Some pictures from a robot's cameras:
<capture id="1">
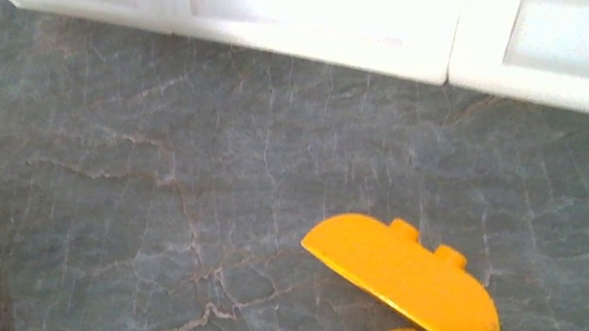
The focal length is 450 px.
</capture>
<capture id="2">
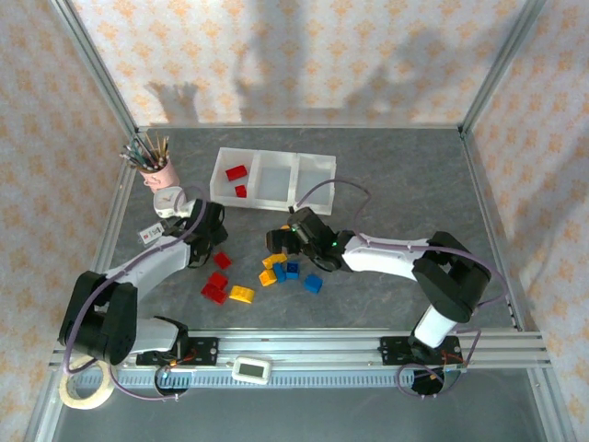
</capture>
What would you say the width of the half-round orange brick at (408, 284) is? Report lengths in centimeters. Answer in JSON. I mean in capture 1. {"result_cm": 2.0}
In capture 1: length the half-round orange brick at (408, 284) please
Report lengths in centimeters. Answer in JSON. {"result_cm": 5.7}
